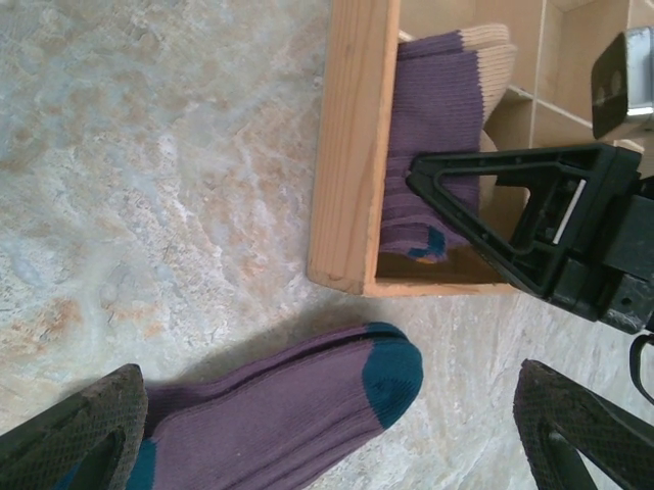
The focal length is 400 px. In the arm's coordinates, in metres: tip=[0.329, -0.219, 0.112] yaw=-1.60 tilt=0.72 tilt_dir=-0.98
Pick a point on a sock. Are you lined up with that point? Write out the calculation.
Sock: at (276, 423)
Going straight down, the gripper lands at: (195, 304)
Error right in the picture: about 0.035 m
Error up in the picture: about -0.063 m
Picture right, in the arm's axes = (cos(yaw), sin(yaw)) = (cos(-1.60), sin(-1.60)) = (-0.029, -1.000)
Picture up, in the arm's axes = (-sin(yaw), cos(yaw)) = (1.000, -0.029)
Move = error right * picture right + error up * picture up = 0.035 * (-0.029, -1.000) + (-0.063) * (1.000, -0.029) = (-0.064, -0.033) m
Goal = tip + move = (0.329, -0.219) + (-0.064, -0.033) = (0.265, -0.252) m
Length of the move = sqrt((-0.064)^2 + (-0.033)^2) = 0.072 m
Lined up (within 0.02 m)? 0.072 >= 0.02, so no
